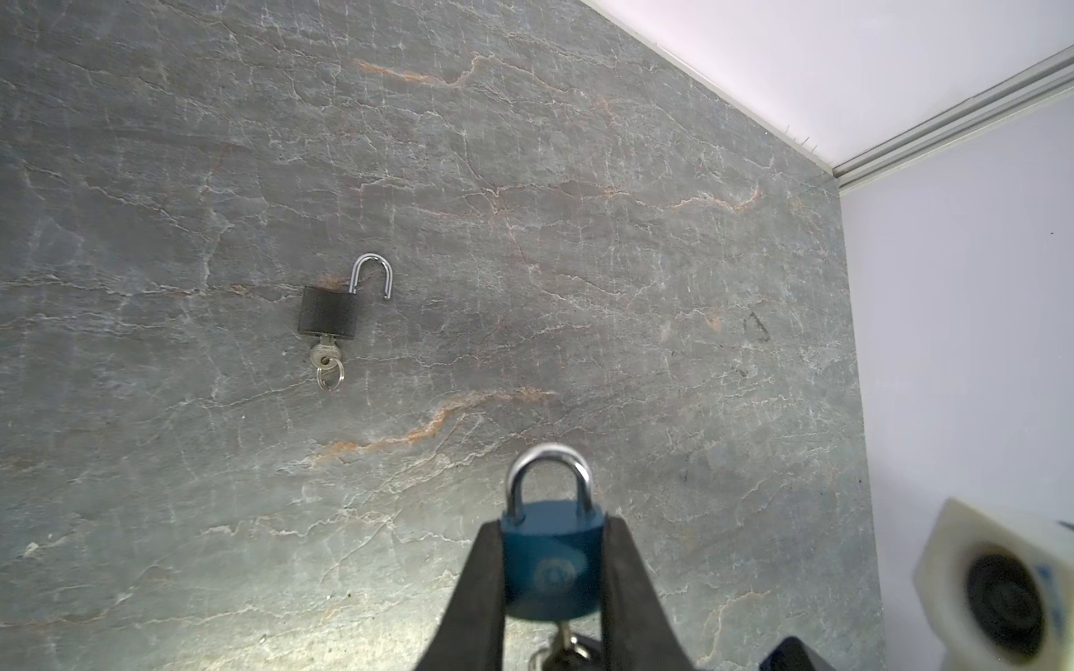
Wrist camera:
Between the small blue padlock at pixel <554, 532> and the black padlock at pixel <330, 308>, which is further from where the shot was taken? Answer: black padlock
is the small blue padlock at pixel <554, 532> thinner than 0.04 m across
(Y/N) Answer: Y
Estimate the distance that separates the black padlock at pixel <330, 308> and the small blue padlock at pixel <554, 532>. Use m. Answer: 0.217
